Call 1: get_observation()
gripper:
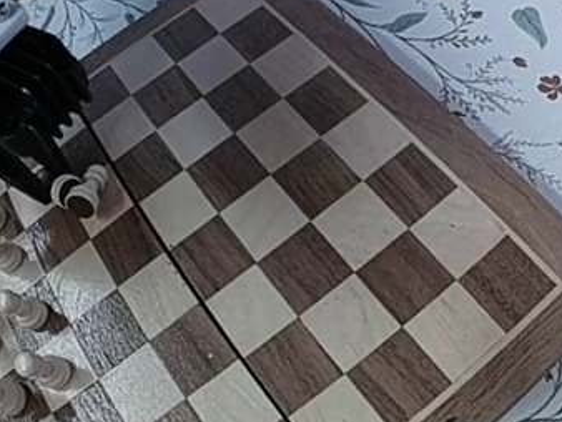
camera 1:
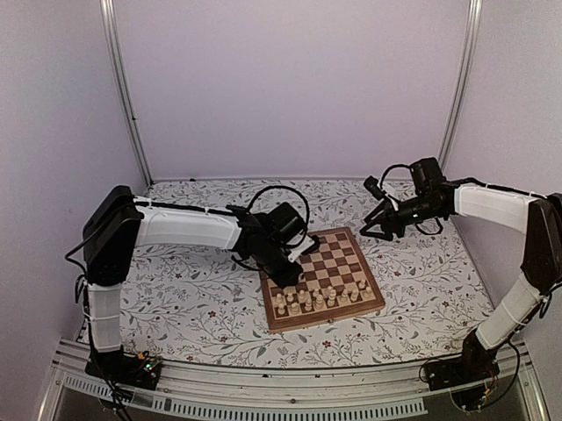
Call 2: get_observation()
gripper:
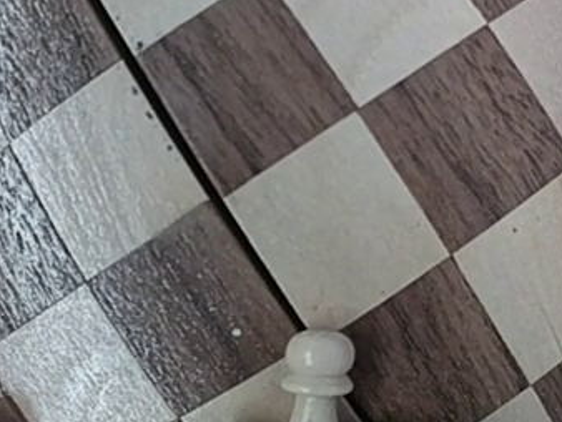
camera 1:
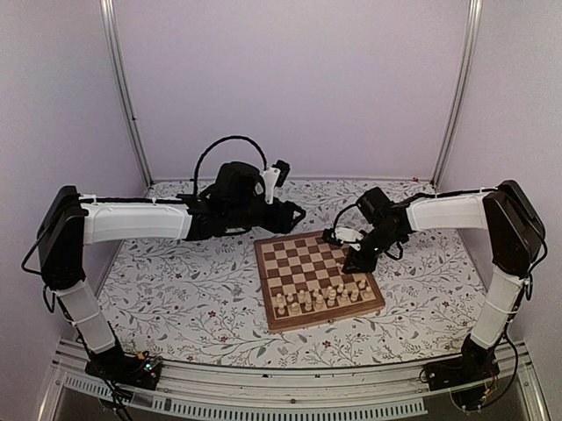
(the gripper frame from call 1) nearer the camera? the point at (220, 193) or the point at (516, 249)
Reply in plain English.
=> The point at (516, 249), I think.
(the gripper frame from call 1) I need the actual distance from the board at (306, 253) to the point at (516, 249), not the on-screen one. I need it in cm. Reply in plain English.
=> It's about 8.9 centimeters.
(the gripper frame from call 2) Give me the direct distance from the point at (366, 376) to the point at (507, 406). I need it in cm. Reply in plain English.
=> Roughly 2.8 centimeters in a straight line.
